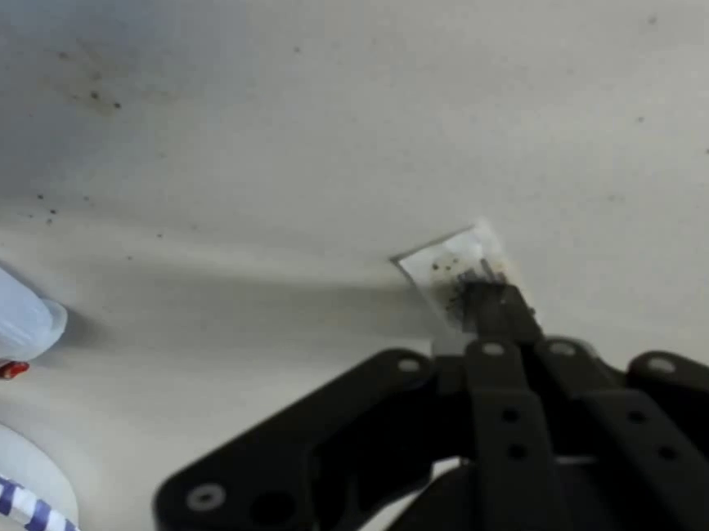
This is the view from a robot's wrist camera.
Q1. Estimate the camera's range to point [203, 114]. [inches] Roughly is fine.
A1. 6 in

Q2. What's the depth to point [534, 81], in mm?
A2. 132 mm

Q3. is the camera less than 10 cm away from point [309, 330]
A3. no

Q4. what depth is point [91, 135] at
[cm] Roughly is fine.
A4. 16 cm

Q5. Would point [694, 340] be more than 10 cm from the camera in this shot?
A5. yes

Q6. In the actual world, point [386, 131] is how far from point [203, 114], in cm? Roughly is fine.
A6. 4 cm

